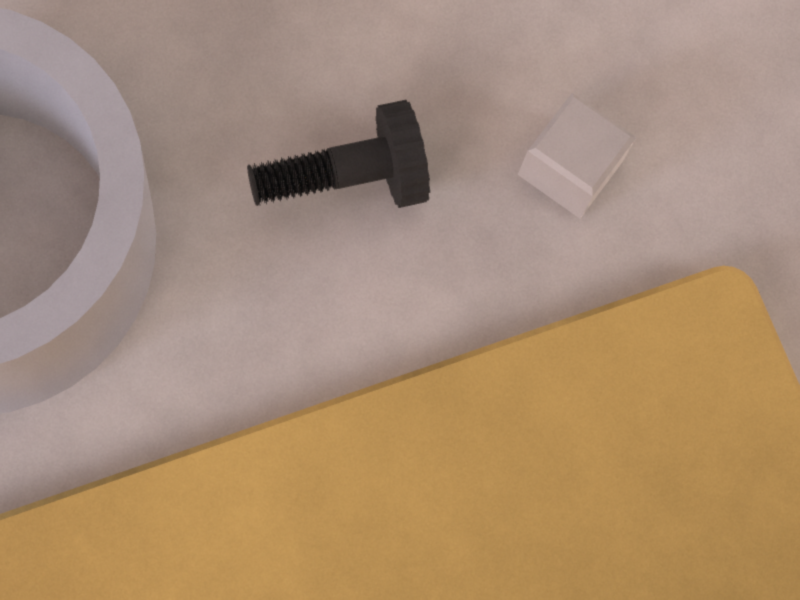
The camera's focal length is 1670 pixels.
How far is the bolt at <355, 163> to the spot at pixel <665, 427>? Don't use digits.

One hundred nine millimetres

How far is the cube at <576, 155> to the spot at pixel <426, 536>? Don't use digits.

One hundred eleven millimetres

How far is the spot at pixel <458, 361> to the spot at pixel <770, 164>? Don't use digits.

One hundred thirteen millimetres

